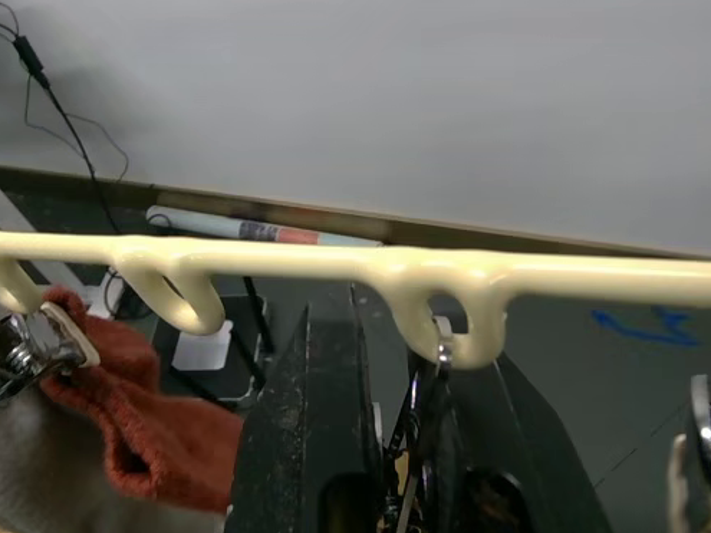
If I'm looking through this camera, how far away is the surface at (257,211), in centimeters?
around 120.6 centimeters
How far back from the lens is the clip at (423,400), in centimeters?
around 7.5 centimeters
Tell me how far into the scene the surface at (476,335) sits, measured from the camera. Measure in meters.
around 0.071 meters
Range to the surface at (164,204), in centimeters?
around 127.6 centimeters
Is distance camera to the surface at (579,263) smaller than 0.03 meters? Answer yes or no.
no
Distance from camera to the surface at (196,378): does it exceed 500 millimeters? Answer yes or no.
yes
